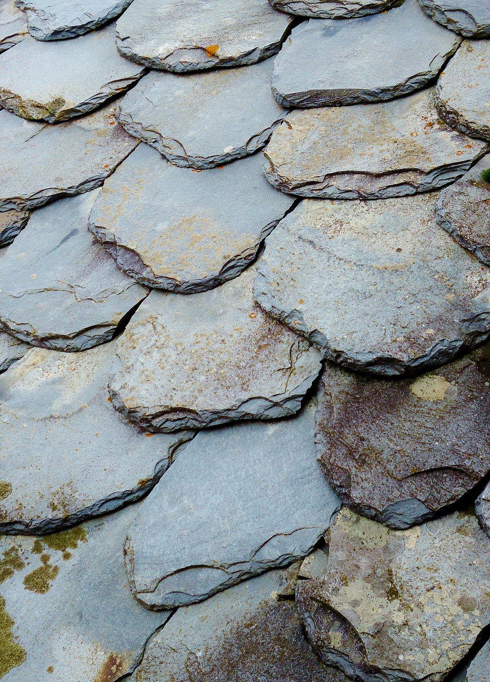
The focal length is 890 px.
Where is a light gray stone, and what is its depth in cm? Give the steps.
Pixel: (229, 511)
Endpoints: (131, 587), (313, 448)
Size in pixels = sqrt((313 - 131)^2 + (587 - 448)^2) = 229 px
Physical size ≈ 24.0 cm
Distance = focal length * physical size / size in pixels = 890 * 24.0 / 229 = 93.3 cm
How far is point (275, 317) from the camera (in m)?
0.983
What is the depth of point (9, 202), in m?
1.224
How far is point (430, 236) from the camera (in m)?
0.974
